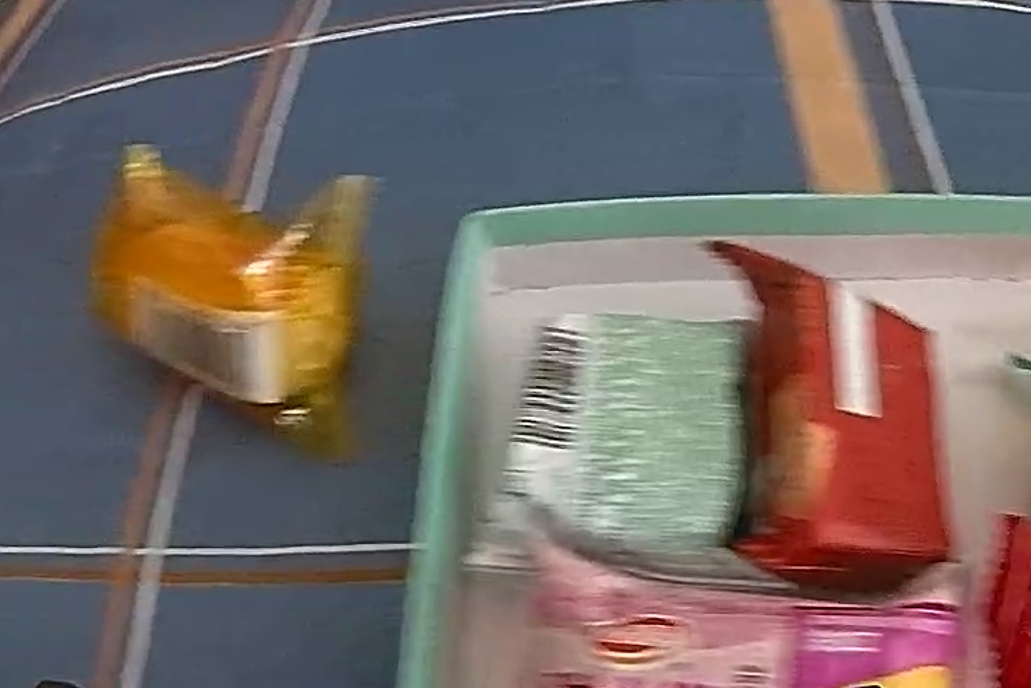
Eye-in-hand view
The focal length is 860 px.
> Suppose I rotate this shot 90° clockwise to make it portrait. Will the red pouch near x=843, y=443 sit lower or higher in the frame than the green packet near x=626, y=443?
lower
> Reading the photo left to right like a line of English text, do you come to the red pouch after or before the photo's centre?
after
